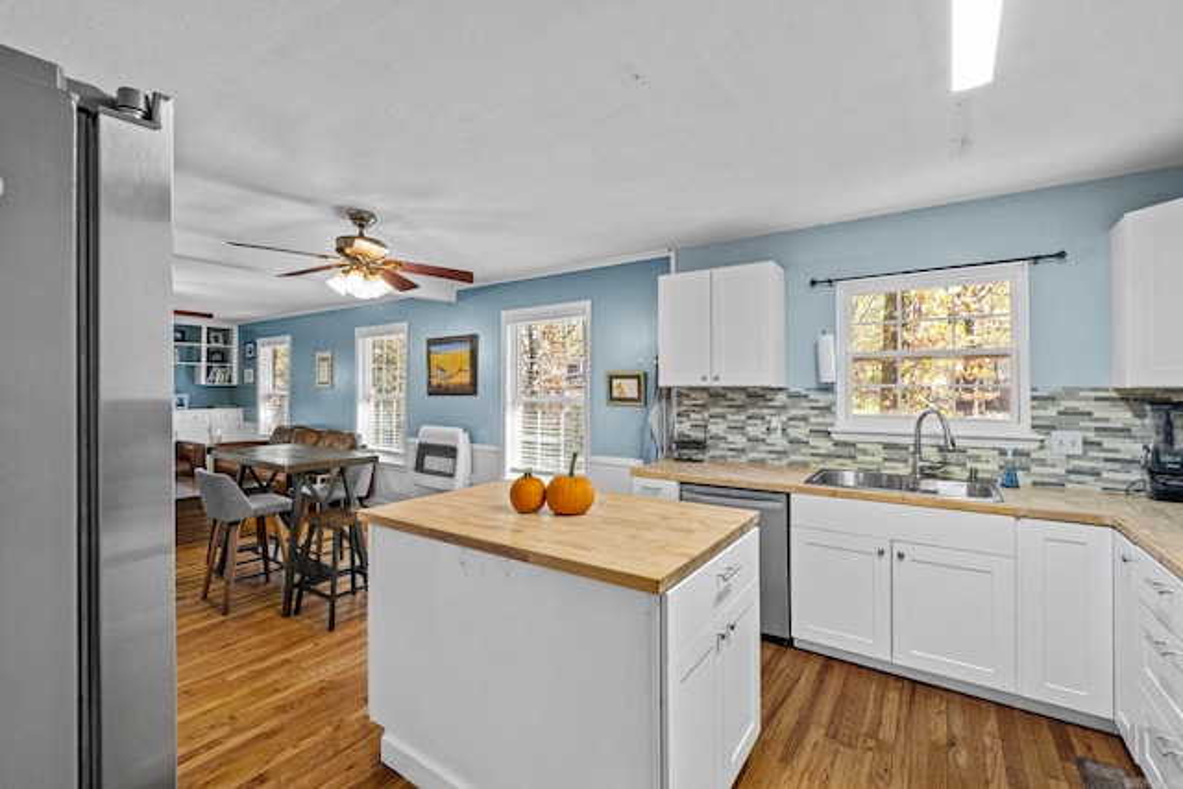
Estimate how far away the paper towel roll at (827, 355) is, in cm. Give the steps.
Opposite edges: (825, 332), (827, 386)
Physical span ≈ 33.0 cm
Apparent span = √((827 − 825)² + (386 − 332)²) = 54 px
Focal length ≈ 550 px
Depth = focal length × physical span / apparent span = 550 × 33.0 / 54 = 336.1 cm
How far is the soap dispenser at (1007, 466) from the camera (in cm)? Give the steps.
Opposite edges: (1009, 448), (1009, 489)
Physical span ≈ 21.2 cm
Apparent span = 489 − 448 = 41 px
Depth = focal length × physical span / apparent span = 550 × 21.2 / 41 = 284.4 cm
